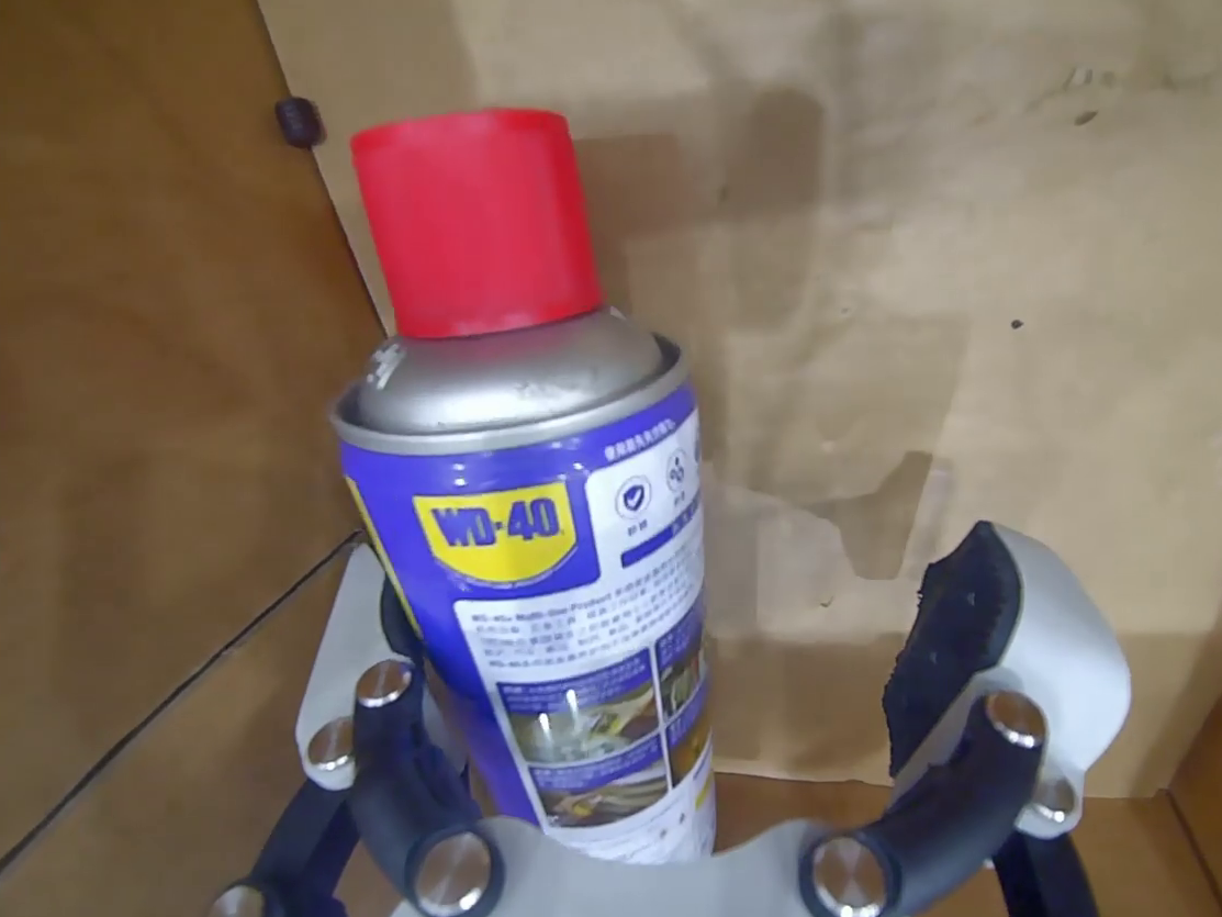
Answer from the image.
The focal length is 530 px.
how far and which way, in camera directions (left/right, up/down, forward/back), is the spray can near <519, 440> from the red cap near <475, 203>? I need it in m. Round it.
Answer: Right 0.01 m, then down 0.03 m, then forward 0.00 m
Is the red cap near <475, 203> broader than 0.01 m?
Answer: Yes
